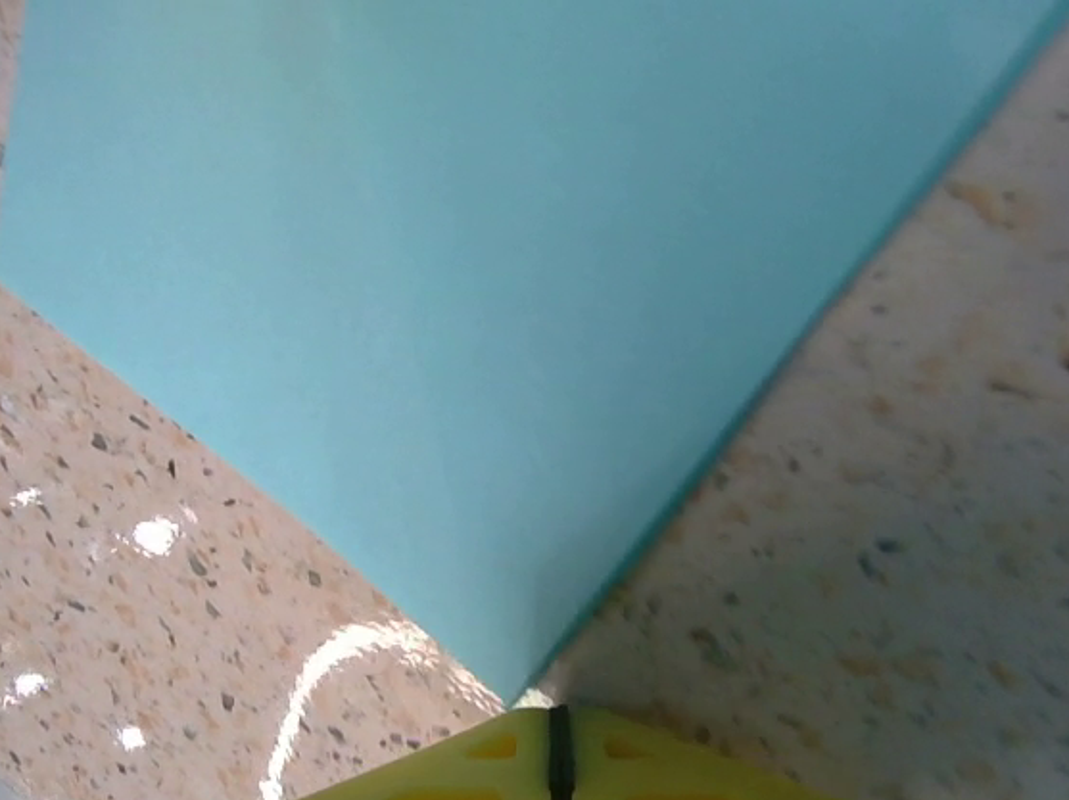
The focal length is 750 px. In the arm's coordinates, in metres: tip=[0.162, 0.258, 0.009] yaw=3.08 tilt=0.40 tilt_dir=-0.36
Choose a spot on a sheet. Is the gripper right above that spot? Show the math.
Sheet: at (490, 288)
Going straight down, the gripper lands at: (568, 733)
Offset right in the image ≈ -0.007 m
Offset up in the image ≈ 0.056 m
Image right, in the arm's axes = (cos(yaw), sin(yaw)) = (cos(3.08), sin(3.08)) = (-0.998, 0.062)
Image up, in the arm's axes = (-sin(yaw), cos(yaw)) = (-0.062, -0.998)
Move = offset right × image right + offset up × image up = -0.007 × (-0.998, 0.062) + 0.056 × (-0.062, -0.998) = (0.004, -0.056) m
New position = tip + move = (0.162, 0.258) + (0.004, -0.056) = (0.166, 0.202) m
Distance to move = √(0.004² + (-0.056)²) = 0.056 m
Lined up (within 0.02 m)? 0.056 ≥ 0.02, so no
